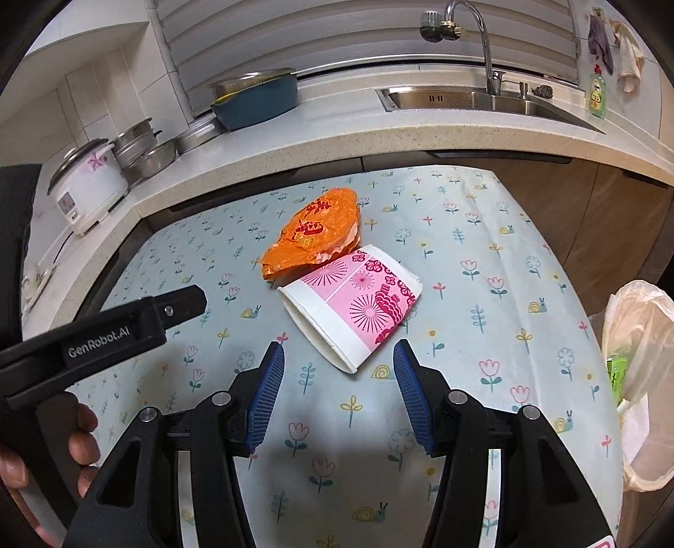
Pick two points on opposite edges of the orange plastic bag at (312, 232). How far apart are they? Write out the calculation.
Actual span ~ 10.0 cm
Edge pixels: (265, 253), (359, 212)
Span in the image = sqrt((359 - 265)**2 + (253 - 212)**2) = 103 px
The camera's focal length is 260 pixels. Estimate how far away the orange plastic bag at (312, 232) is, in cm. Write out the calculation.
Distance = focal length * actual span / span in the image = 260 * 10.0 / 103 = 25.2 cm
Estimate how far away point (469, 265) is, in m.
0.212
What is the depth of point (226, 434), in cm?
6.5
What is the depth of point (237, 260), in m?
0.298
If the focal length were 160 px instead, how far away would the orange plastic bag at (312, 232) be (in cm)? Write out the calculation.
Distance = focal length * actual span / span in the image = 160 * 10.0 / 103 = 15.5 cm
